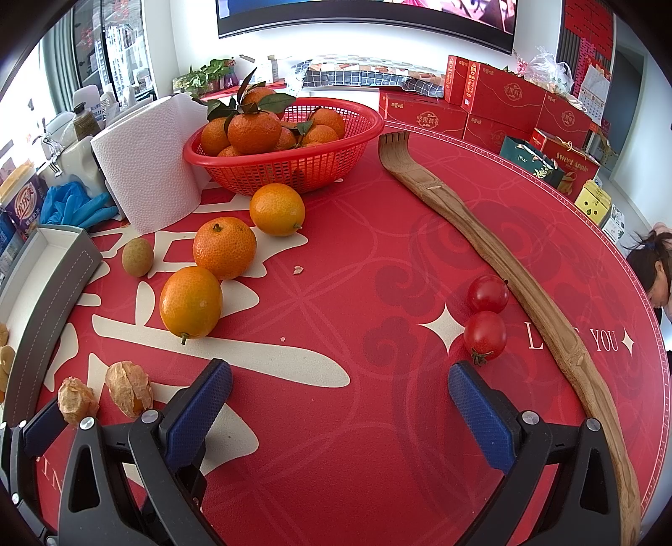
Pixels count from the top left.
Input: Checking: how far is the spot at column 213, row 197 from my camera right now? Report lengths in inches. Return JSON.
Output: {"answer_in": 7.9}
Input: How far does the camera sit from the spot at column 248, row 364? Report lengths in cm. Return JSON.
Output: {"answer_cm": 11.7}
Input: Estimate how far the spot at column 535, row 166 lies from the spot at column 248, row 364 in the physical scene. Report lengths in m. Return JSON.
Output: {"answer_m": 1.212}
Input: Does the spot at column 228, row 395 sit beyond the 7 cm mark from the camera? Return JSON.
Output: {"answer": true}
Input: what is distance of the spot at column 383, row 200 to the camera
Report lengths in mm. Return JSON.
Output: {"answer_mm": 193}
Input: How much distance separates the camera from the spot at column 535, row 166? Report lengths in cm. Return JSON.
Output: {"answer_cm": 76.7}
